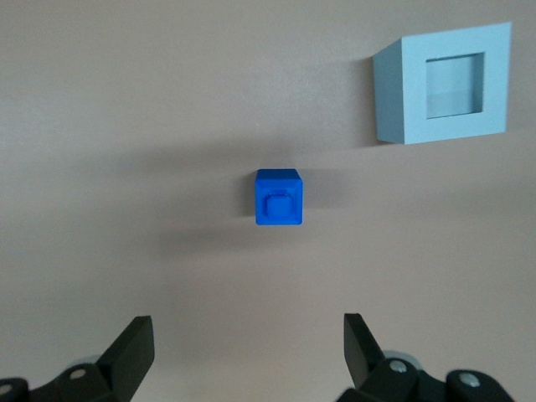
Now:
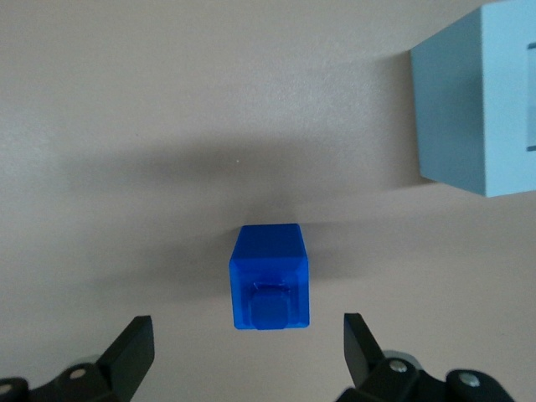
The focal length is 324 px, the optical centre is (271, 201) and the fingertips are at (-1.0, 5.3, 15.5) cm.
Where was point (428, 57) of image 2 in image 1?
[380, 62]
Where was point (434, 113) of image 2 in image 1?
[383, 97]
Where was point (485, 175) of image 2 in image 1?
[404, 132]
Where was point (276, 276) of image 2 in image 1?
[283, 190]
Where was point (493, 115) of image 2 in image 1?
[408, 98]
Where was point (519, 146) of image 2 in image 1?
[422, 116]
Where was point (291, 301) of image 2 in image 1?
[292, 206]
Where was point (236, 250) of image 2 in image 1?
[258, 177]
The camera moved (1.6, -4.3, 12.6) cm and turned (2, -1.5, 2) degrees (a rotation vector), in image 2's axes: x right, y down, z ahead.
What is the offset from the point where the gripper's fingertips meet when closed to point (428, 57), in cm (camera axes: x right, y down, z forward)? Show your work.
Same point in image 1: (380, 62)
Lens distortion: small
Corrected for the turn = (380, 62) rotated by (-2, 1.5, -2) degrees = (383, 70)
Disparity in x = 383 - 428 = -45 px
Pixels from centre = 383 - 271 = 112 px
Depth = (focal length × move right - pixels from centre × move ahead) / disparity = (324 × 1.6 - 112 × 12.6) / (-45) = (518.4 - 1411.2) / (-45) = -892.8 / (-45) = 19.8 cm
Right of the camera = (x - centre x) × depth / focal length = (428 - 271) × 19.8 / 324 = 9.6 cm
Down from the camera = (y - centre y) × depth / focal length = (57 - 201) × 19.8 / 324 = -8.8 cm
From the fingertips = (right, down, depth) - fingertips = (9.6, -8.8, 19.8) - (-1.0, 5.3, 15.5) = (10.6, -14.1, 4.3) cm
Between the fingers? no
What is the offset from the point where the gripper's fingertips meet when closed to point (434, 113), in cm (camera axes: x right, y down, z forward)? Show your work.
Same point in image 1: (383, 97)
Lens distortion: small
Corrected for the turn = (383, 97) rotated by (-2, 1.5, -2) degrees = (388, 104)
Disparity in x = 388 - 434 = -46 px
Pixels from centre = 388 - 271 = 117 px
Depth = (focal length × move right - pixels from centre × move ahead) / disparity = (324 × 1.6 - 117 × 12.6) / (-46) = (518.4 - 1474.2) / (-46) = -955.8 / (-46) = 20.8 cm
Right of the camera = (x - centre x) × depth / focal length = (434 - 271) × 20.8 / 324 = 10.5 cm
Down from the camera = (y - centre y) × depth / focal length = (113 - 201) × 20.8 / 324 = -5.6 cm
From the fingertips = (right, down, depth) - fingertips = (10.5, -5.6, 20.8) - (-1.0, 5.3, 15.5) = (11.5, -10.9, 5.3) cm
Between the fingers? no
